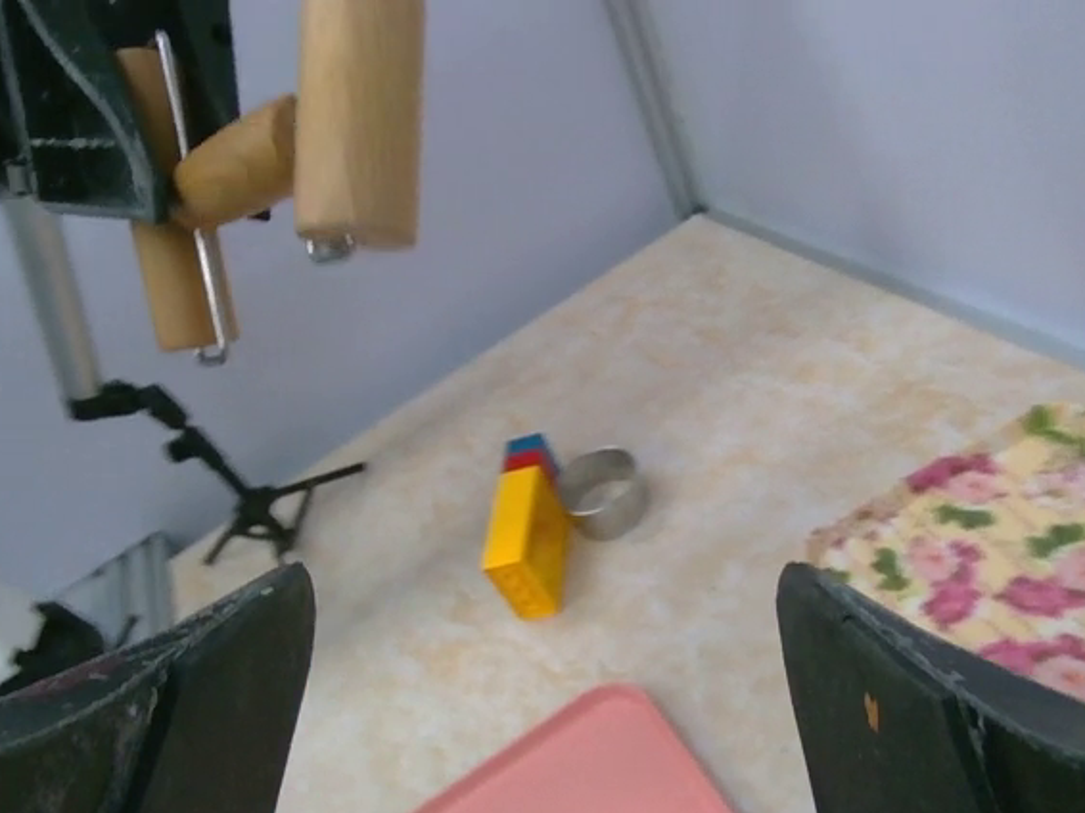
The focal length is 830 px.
Q1. Suppose you skip the coloured block @ <526, 541> except when it is farther from the camera than the pale wooden cylindrical rolling pin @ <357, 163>. Do you skip the coloured block @ <526, 541>?
A1. no

Q2. If the pale wooden cylindrical rolling pin were nudged slightly to the left from the camera's view, would the pale wooden cylindrical rolling pin and the coloured block @ <526, 541> end up closer together or further apart?
A2. further apart

Q3. Would lifting the pale wooden cylindrical rolling pin straight up in the picture leave it on the right side of the image?
A3. no

Q4. In a y-up frame laid over the photo, is the y component of the offset vector from the pale wooden cylindrical rolling pin toward the coloured block @ <526, 541> positive or negative?
A4. negative

Q5. If the arm drove the camera straight at either of the pale wooden cylindrical rolling pin or the coloured block @ <526, 541> at the same speed, which would leave more time to stop before impact?
A5. the coloured block

